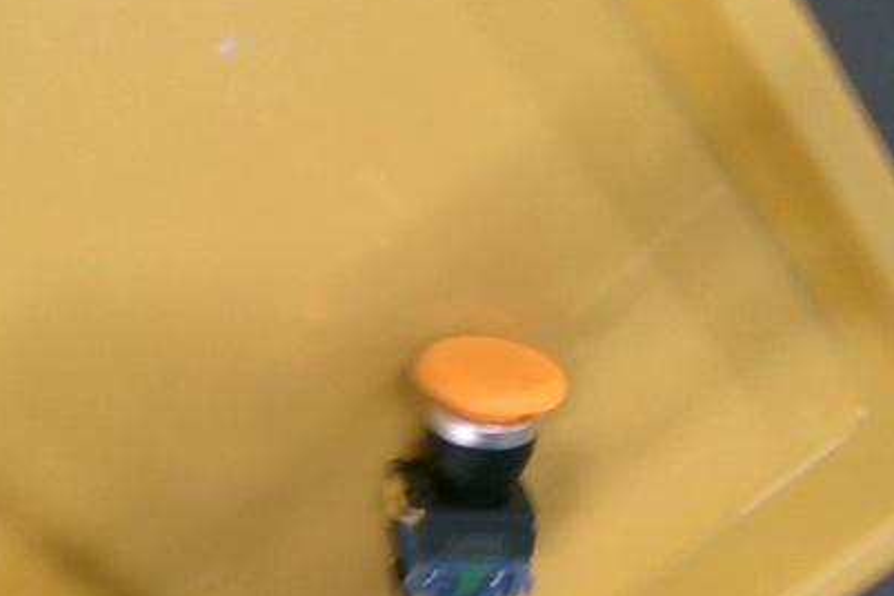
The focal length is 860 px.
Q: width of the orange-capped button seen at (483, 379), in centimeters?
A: That'd be about 3.8 centimeters.
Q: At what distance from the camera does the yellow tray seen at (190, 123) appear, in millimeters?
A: Roughly 213 millimeters from the viewpoint.
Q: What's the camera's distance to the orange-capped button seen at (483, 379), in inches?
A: The depth is 8.6 inches.
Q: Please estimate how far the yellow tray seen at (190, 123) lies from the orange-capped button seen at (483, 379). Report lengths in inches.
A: About 3.8 inches.
